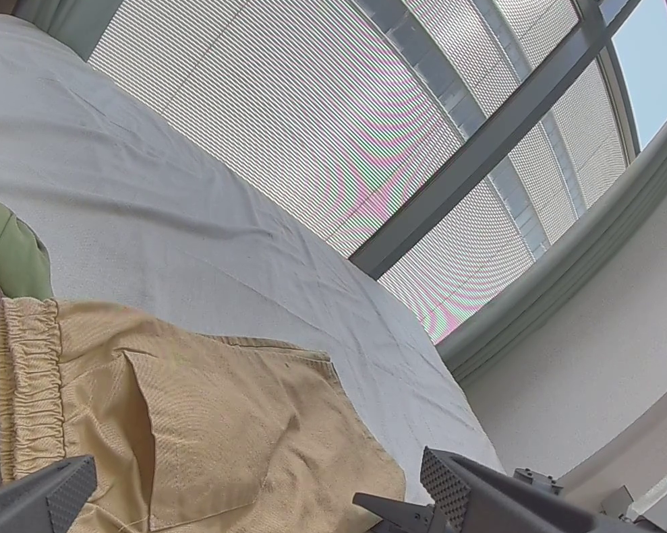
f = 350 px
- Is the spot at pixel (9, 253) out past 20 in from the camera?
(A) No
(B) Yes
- (A)
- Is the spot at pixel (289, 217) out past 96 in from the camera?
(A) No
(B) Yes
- (A)
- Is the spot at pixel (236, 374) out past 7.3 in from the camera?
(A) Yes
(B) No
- (A)
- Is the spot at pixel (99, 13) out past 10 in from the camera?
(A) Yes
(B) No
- (A)
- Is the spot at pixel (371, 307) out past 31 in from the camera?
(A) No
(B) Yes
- (B)
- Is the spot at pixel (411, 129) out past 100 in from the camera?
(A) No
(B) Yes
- (A)
